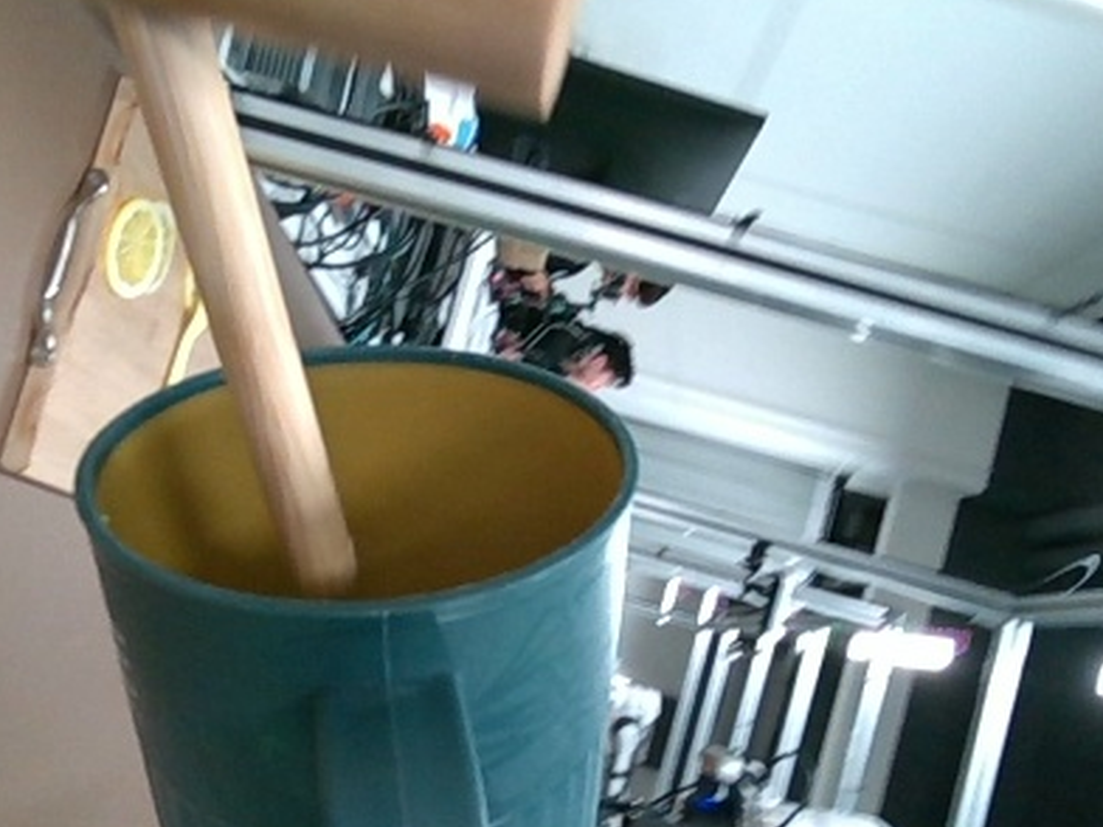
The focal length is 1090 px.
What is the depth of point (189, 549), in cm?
18.1
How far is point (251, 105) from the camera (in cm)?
74.2
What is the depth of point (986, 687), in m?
1.805
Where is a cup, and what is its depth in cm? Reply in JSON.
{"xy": [372, 755], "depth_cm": 12.8}
